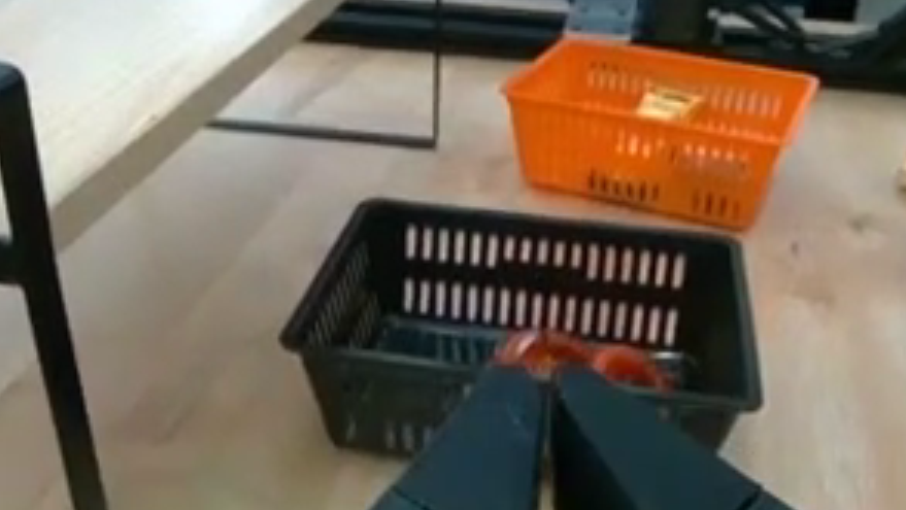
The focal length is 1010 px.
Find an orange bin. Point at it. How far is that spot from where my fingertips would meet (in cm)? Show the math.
Where the fingertips would meet: pixel (533, 398), depth: about 11.0 cm
Orange bin: pixel (657, 131), depth: about 52.2 cm
Forward = object depth - fingertip depth = 52.2 - 11.0 = 41.2 cm
Right of the fingertips: about 10.3 cm
Down from the fingertips: about -6.7 cm
Straight-line distance = sqrt(forward^2 + right^2 + down^2) = sqrt(41.2^2 + 10.3^2 + (-6.7)^2) = 43.0 cm
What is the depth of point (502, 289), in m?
0.428
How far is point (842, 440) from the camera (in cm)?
38.0
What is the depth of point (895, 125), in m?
0.669
